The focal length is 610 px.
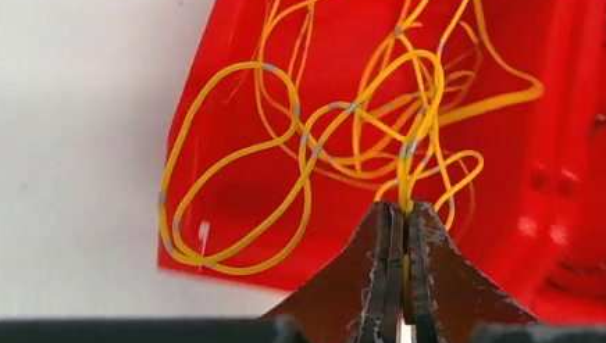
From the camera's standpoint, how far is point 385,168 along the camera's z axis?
25.9cm

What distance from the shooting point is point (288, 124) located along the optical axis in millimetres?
269

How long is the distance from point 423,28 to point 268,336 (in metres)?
0.260

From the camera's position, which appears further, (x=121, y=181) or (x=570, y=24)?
(x=121, y=181)

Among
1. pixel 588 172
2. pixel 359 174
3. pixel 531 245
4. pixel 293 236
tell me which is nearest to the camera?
pixel 531 245

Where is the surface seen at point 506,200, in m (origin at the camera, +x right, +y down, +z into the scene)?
(0.072, 0.011, 0.210)

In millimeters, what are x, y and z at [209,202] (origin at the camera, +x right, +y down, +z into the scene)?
(-36, 12, 246)

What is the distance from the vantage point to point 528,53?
0.727 feet

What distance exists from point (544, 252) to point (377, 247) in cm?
11.9

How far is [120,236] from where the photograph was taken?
269 mm

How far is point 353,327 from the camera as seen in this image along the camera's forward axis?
0.073m

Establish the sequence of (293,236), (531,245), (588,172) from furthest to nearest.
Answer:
(588,172) → (293,236) → (531,245)

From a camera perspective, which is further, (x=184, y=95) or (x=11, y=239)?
(x=11, y=239)

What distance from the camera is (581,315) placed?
0.230m

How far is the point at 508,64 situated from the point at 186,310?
0.167 meters

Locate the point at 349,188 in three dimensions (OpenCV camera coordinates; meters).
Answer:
(0.020, 0.007, 0.264)

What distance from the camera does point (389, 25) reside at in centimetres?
27.8

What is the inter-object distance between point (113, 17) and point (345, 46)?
4.06 inches

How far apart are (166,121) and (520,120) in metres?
0.152

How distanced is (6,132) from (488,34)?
0.682ft

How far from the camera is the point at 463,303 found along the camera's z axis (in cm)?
8.1

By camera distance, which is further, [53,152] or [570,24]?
[53,152]

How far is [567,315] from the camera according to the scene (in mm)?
230
